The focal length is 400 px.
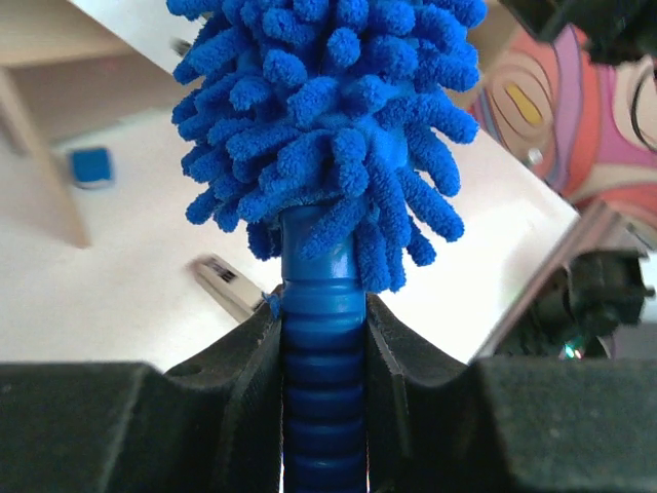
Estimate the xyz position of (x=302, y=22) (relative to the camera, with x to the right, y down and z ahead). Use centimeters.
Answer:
(-0.6, -5.3, 9.5)

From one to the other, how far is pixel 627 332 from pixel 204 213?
674 millimetres

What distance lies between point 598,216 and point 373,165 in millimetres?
753

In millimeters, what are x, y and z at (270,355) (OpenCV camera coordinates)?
(-13, 24, 87)

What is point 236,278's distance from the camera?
43.1cm

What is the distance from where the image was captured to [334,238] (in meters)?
0.101

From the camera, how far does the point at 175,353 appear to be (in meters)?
0.419

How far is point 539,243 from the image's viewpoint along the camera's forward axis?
24.74 inches

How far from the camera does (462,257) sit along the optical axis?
0.577 metres

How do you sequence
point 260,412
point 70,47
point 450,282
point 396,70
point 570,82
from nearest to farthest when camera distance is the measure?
point 260,412, point 396,70, point 70,47, point 450,282, point 570,82

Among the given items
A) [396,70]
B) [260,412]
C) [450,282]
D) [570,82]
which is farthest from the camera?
[570,82]

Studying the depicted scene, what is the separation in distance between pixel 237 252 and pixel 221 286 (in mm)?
71

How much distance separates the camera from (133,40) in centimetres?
22.7

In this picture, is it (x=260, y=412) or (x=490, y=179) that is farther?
(x=490, y=179)

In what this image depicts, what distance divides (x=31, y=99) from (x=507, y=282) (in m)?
0.681

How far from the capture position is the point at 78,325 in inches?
16.08

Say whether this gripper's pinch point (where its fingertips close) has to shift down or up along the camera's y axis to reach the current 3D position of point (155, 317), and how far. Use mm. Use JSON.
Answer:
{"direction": "down", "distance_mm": 59}

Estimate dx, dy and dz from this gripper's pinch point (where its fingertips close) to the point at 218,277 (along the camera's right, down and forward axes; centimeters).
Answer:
(-11.6, 1.6, 28.1)

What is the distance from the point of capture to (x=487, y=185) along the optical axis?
662 mm

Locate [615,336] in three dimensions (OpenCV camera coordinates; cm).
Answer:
(41.2, 13.0, 57.3)

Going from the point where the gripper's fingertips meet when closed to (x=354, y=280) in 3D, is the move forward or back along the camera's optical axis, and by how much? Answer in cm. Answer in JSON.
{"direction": "back", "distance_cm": 4.0}

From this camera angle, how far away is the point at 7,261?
420mm

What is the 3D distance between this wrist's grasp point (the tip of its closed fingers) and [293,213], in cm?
5.0

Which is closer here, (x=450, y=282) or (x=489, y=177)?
(x=450, y=282)

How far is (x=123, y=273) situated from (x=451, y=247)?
42.7cm

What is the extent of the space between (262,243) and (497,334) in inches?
19.23

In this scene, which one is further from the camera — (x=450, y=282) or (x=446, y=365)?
(x=450, y=282)
